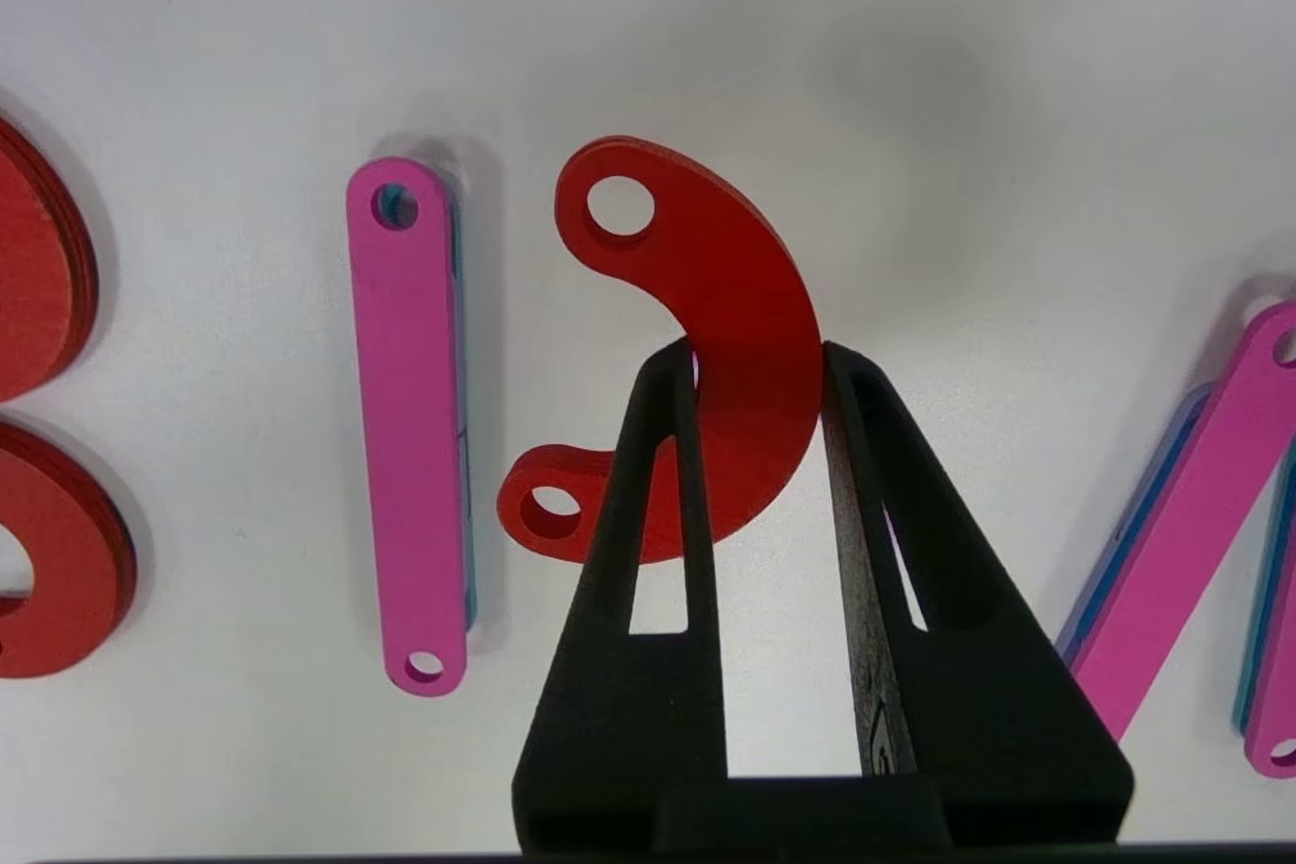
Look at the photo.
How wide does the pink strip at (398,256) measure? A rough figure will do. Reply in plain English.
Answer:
Measured across, the pink strip at (398,256) comes to 0.02 metres.
